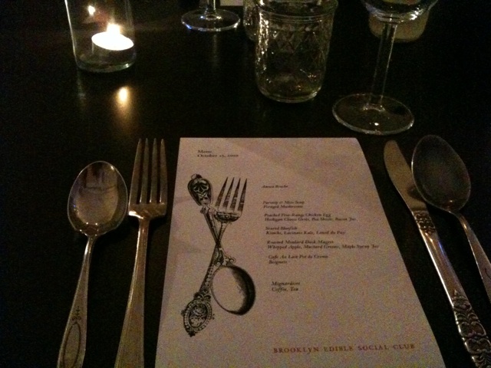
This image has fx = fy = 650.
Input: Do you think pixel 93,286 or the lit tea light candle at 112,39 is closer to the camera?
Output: Comparing pixel 93,286 and the lit tea light candle at 112,39, the smaller distance from the camera belongs to pixel 93,286.
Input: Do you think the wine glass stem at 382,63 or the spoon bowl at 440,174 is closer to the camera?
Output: Comparing the wine glass stem at 382,63 and the spoon bowl at 440,174, the smaller distance from the camera belongs to the spoon bowl.
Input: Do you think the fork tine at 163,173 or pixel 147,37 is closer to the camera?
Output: Comparing the fork tine at 163,173 and pixel 147,37, the smaller distance from the camera belongs to the fork tine at 163,173.
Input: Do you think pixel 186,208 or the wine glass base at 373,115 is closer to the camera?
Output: Comparing pixel 186,208 and the wine glass base at 373,115, the smaller distance from the camera belongs to pixel 186,208.
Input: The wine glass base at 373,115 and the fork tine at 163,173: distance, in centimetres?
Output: distance from the wine glass base at 373,115 to the fork tine at 163,173 is roughly 18.7 centimetres
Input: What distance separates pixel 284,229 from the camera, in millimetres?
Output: The z-distance from the camera to pixel 284,229 is 423 millimetres.
